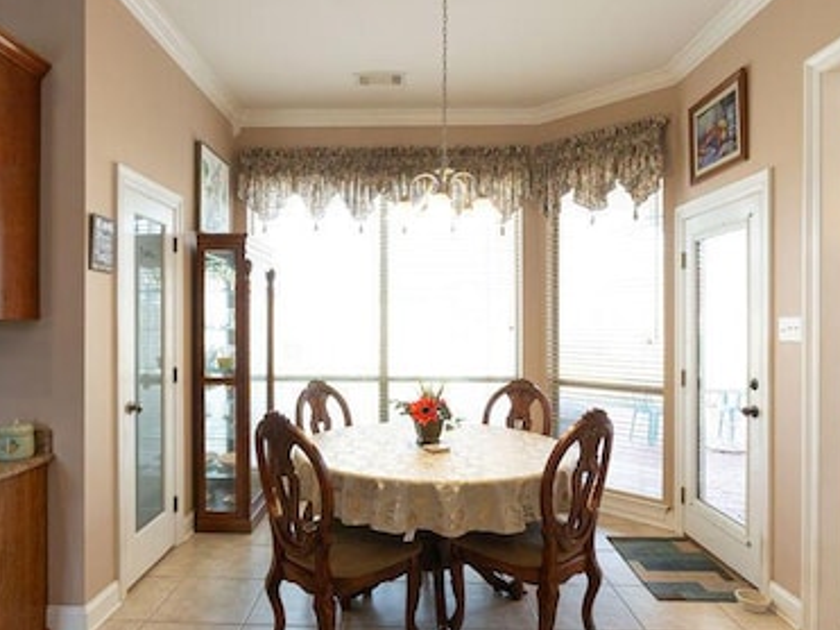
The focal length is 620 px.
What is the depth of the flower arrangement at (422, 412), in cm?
300.0
